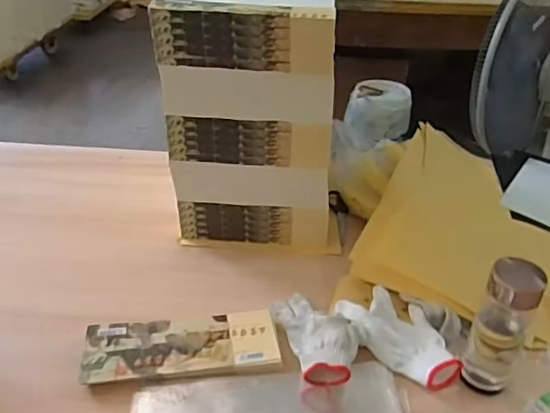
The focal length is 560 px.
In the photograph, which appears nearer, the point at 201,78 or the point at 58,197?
the point at 201,78

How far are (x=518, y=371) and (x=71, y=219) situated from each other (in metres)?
0.88

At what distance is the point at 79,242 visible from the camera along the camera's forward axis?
1.09 meters

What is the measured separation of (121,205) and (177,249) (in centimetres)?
23.4

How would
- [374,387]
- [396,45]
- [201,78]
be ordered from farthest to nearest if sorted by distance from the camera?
[396,45] → [201,78] → [374,387]

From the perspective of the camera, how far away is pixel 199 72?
83.4 centimetres

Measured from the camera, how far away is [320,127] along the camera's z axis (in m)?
0.88

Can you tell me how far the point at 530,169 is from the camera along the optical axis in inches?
47.27

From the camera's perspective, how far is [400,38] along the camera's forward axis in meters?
2.39

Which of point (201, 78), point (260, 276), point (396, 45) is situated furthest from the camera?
point (396, 45)

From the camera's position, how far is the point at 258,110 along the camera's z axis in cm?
86.5

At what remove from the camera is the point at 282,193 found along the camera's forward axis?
3.100 feet

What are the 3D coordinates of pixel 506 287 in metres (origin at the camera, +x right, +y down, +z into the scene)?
(0.277, 0.097, 0.676)

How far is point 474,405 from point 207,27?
62.7 cm

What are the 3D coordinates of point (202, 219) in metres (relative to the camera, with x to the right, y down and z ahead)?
(-0.126, 0.023, 0.983)

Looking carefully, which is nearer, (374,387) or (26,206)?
(374,387)

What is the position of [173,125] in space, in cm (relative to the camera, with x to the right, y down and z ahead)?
(-15.8, -12.7, 88.3)

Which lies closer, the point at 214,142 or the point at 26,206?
the point at 214,142

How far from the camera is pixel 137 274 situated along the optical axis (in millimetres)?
963

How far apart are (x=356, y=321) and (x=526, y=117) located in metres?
0.76

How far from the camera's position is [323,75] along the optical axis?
0.84 metres

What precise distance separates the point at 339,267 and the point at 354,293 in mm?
58

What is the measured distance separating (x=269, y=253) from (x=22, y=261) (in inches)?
17.06
